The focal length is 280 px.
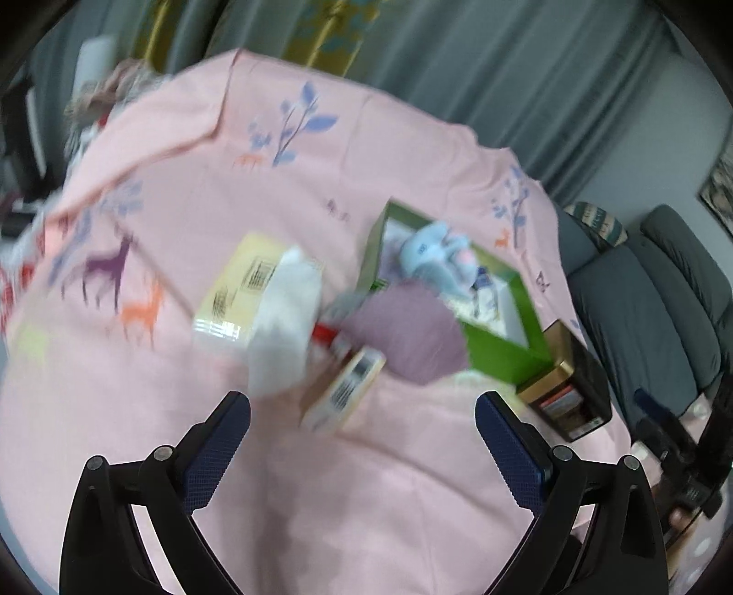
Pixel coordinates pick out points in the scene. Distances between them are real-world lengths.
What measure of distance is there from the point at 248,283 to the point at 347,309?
0.081 m

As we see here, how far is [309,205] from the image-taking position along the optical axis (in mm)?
396

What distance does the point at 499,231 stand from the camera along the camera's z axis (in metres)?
0.632

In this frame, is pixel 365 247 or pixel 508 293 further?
pixel 508 293

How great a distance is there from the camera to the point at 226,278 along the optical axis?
20.7cm

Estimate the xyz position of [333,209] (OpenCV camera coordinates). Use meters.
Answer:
(-0.047, -0.159, 0.413)

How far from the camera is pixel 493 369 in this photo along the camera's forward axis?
0.330 metres

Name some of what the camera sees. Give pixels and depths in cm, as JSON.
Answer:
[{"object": "pink printed cloth", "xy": [192, 192], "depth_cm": 31.6}, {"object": "yellow carton", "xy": [238, 284], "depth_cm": 20.6}]

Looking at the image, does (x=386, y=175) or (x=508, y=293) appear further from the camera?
(x=386, y=175)

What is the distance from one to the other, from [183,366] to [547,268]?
826 mm

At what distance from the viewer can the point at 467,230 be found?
604 millimetres

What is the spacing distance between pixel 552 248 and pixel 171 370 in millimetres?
904

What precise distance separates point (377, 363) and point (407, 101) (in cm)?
98.3

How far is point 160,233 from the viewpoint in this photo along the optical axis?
10.02 inches

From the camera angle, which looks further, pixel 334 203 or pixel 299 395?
pixel 334 203

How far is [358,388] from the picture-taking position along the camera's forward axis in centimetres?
20.0

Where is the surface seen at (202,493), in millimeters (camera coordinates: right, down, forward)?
(-47, 53, 60)

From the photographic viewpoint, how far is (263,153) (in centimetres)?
44.9
